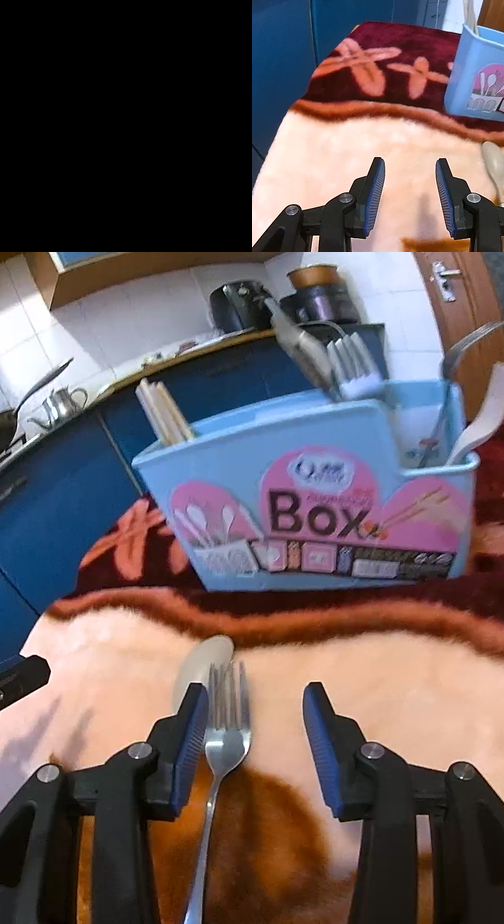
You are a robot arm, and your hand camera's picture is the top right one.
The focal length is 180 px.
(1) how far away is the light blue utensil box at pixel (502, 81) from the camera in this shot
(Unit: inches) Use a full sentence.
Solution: The depth of the light blue utensil box at pixel (502, 81) is 6.7 inches.
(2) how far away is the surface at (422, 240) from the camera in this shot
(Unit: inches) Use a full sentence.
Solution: The depth of the surface at (422, 240) is 5.0 inches.
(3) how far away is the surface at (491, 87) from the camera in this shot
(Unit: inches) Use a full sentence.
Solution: The depth of the surface at (491, 87) is 7.1 inches.
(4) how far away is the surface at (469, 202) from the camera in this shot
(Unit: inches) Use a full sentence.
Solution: The depth of the surface at (469, 202) is 2.8 inches.
